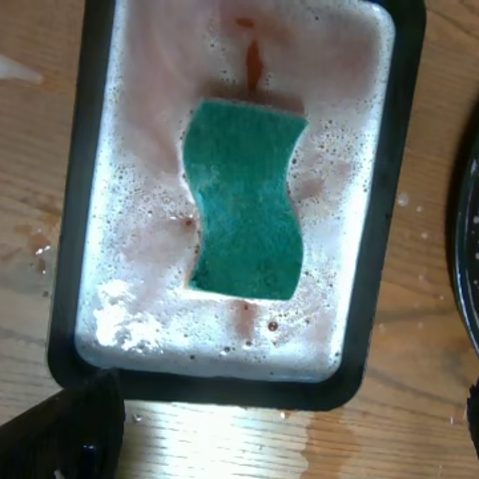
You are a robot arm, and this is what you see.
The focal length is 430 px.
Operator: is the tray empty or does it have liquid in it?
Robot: filled with soapy liquid
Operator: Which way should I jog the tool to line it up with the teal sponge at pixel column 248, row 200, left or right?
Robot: left
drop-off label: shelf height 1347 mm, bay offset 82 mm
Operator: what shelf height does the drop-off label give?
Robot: 1347 mm
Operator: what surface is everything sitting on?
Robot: It's all on a light brown wooden tabletop with some wet spots.
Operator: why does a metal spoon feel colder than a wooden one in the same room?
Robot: Metal conducts heat away from your hand faster than wood does.
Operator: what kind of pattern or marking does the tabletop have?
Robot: wood grain
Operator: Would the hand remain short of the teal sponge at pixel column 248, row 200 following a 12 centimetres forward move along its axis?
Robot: yes
